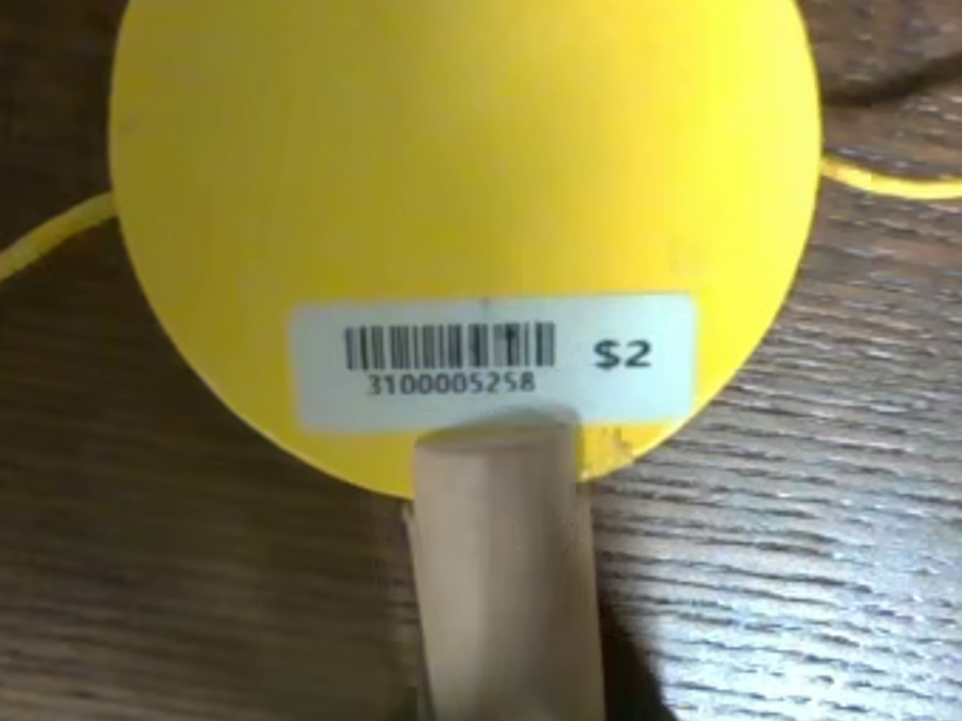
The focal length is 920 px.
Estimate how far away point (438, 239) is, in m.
0.067
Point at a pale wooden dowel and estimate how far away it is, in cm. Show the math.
Position in the image: (503, 571)
Endpoints: (433, 690), (599, 676)
Span in pixels = √((599 - 433)² + (690 - 676)²) = 167 px
Real span ≈ 1.4 cm
Distance from the camera = focal length · real span / span in pixels = 920 · 1.4 / 167 = 7.7 cm
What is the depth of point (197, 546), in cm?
8.7
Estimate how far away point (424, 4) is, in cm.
6.2
